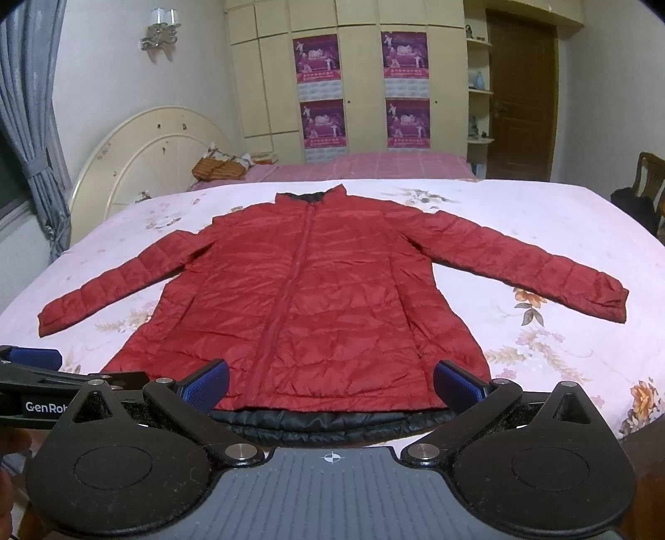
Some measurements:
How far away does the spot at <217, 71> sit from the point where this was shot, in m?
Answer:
2.012 meters
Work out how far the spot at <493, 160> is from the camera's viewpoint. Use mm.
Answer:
2697 millimeters
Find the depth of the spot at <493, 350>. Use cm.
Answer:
33.4 centimeters
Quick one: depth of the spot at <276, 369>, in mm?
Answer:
323 millimeters
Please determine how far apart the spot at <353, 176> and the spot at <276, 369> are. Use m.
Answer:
1.681 meters
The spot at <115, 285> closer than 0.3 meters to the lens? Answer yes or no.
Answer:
no
